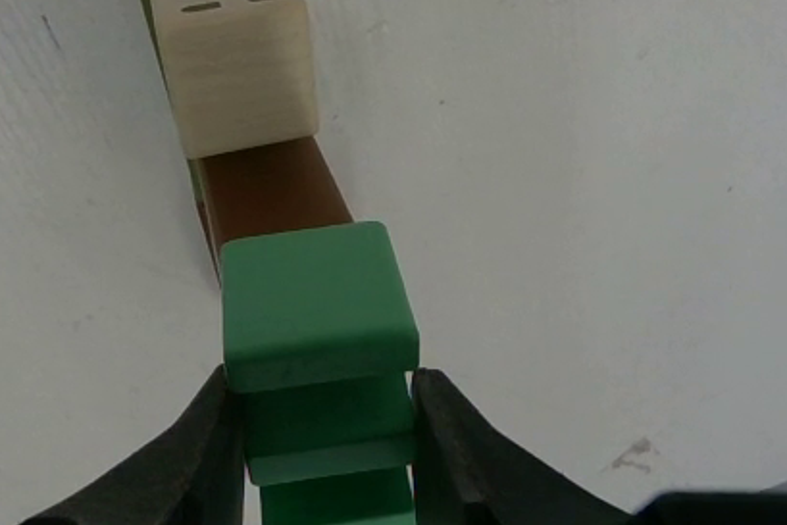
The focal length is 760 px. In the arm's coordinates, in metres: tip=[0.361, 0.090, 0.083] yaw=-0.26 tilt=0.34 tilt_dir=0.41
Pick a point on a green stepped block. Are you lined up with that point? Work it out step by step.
Green stepped block: at (339, 427)
Spot straight below the gripper: (337, 362)
Gap right in the picture ~ -0.005 m
Gap up in the picture ~ 0.007 m, ignoring height (the point only appears below the landing spot because of the viewpoint)
Picture right, in the arm's axes = (cos(yaw), sin(yaw)) = (cos(-0.26), sin(-0.26)) = (0.966, -0.257)
Picture up, in the arm's axes = (-sin(yaw), cos(yaw)) = (0.257, 0.966)
Move = gap right * picture right + gap up * picture up = -0.005 * (0.966, -0.257) + 0.007 * (0.257, 0.966) = (-0.003, 0.008) m
New position = tip + move = (0.361, 0.090) + (-0.003, 0.008) = (0.358, 0.098) m
Length of the move = sqrt((-0.003)**2 + 0.008**2) = 0.009 m
Lined up (within 0.02 m)? 0.009 < 0.02, so yes
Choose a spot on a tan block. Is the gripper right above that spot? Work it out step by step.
Tan block: at (233, 29)
Spot straight below the gripper: (337, 362)
Gap right in the picture ~ -0.010 m
Gap up in the picture ~ 0.055 m
Picture right, in the arm's axes = (cos(yaw), sin(yaw)) = (cos(-0.26), sin(-0.26)) = (0.966, -0.257)
Picture up, in the arm's axes = (-sin(yaw), cos(yaw)) = (0.257, 0.966)
Move = gap right * picture right + gap up * picture up = -0.010 * (0.966, -0.257) + 0.055 * (0.257, 0.966) = (0.004, 0.056) m
New position = tip + move = (0.361, 0.090) + (0.004, 0.056) = (0.365, 0.146) m
Length of the move = sqrt(0.004**2 + 0.056**2) = 0.056 m
Lined up (within 0.02 m)? 0.056 >= 0.02, so no
